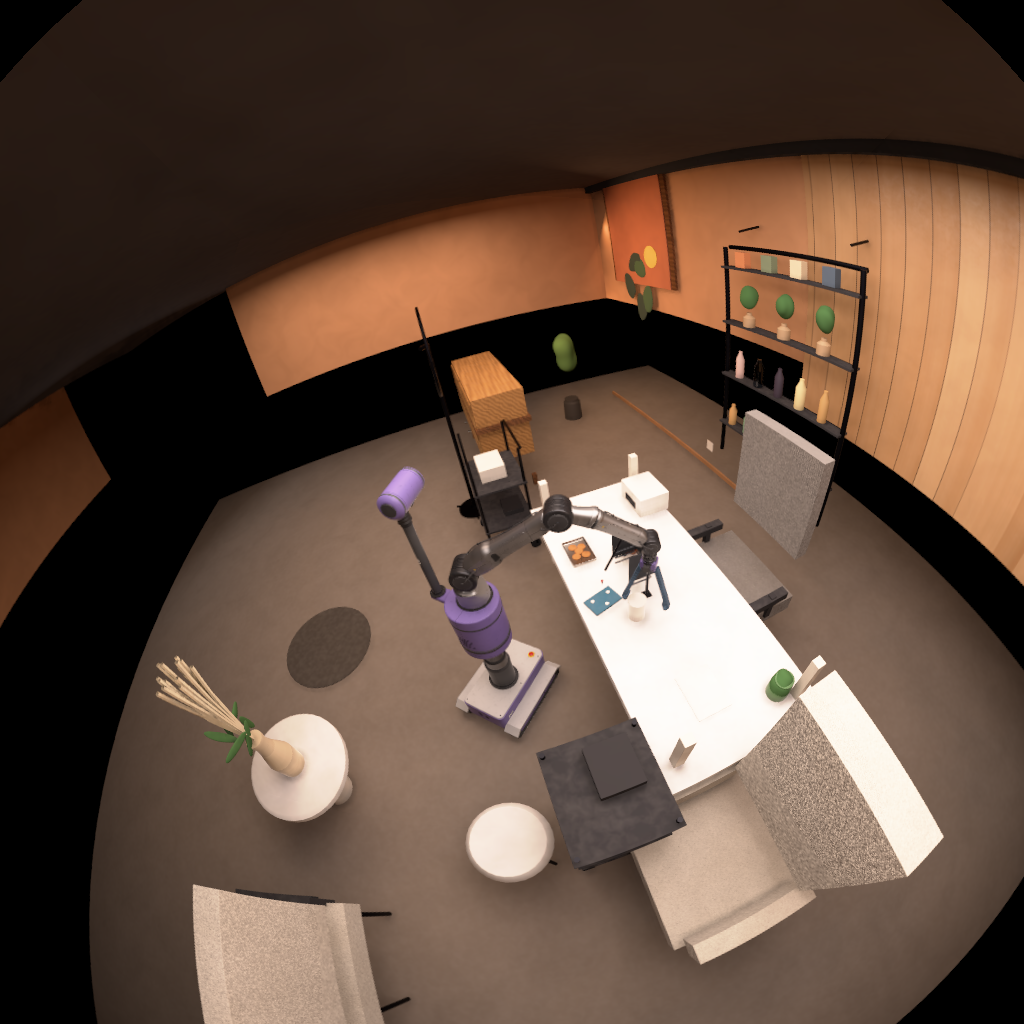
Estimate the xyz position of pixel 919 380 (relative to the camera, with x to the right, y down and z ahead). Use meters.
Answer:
(2.350, -0.758, 1.374)

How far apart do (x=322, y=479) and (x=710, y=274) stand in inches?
229.66

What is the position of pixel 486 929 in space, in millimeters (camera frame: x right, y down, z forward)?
(-139, 2275, 1343)

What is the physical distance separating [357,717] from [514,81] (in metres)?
3.766

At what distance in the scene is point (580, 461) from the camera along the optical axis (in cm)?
475.2

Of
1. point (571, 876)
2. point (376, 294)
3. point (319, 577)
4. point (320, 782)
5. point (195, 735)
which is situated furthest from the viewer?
point (376, 294)

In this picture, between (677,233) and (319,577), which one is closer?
(677,233)

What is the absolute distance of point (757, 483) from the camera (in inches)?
79.09

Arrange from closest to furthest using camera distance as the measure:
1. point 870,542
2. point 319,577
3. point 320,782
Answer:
point 320,782, point 870,542, point 319,577

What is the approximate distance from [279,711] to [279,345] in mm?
4345

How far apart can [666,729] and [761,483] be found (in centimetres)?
141.6

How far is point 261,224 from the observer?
1.834 metres

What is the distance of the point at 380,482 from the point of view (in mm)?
5325

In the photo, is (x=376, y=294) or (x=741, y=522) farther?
(x=376, y=294)

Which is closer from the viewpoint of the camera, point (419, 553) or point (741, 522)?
point (419, 553)

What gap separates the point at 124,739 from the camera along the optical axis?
238.2 centimetres

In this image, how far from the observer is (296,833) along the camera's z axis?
1.856 metres

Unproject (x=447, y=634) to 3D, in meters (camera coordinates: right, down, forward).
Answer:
(-0.520, 0.989, 3.122)

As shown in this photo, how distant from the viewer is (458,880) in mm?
1609

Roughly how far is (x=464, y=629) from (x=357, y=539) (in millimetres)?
2925

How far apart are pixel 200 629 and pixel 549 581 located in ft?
13.345

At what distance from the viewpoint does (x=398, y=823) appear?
1.933m

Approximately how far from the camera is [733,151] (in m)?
1.809
